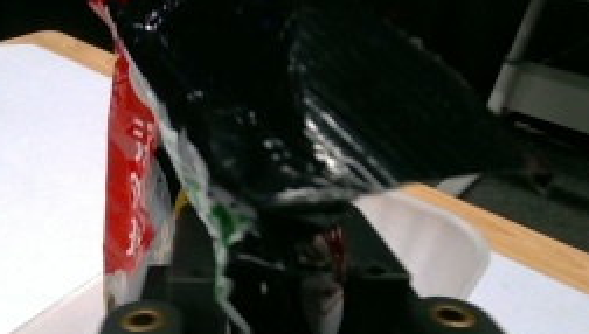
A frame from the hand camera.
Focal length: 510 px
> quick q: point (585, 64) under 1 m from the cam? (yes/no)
no
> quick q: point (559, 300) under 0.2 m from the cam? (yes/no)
no
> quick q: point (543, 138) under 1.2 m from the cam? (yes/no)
no
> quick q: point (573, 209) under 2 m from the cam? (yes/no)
yes
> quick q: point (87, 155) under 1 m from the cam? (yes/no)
yes
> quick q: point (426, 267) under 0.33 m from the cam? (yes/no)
yes
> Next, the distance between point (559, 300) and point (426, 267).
The distance separating point (559, 300) and point (426, 267) is roughly 0.160 m.
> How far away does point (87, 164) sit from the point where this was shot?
The camera is separated from point (87, 164) by 0.392 m.
